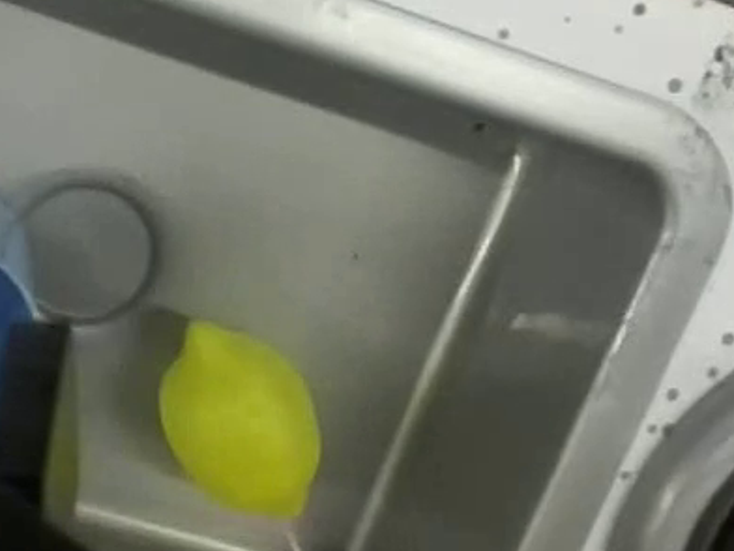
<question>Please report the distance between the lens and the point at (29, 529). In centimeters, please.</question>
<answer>approximately 11.0 centimeters</answer>
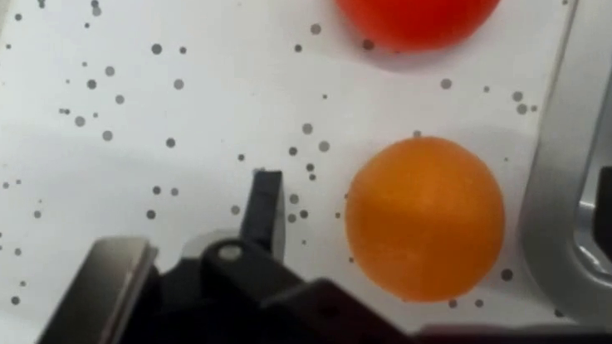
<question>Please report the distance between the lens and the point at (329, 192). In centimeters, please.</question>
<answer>approximately 18.8 centimeters</answer>
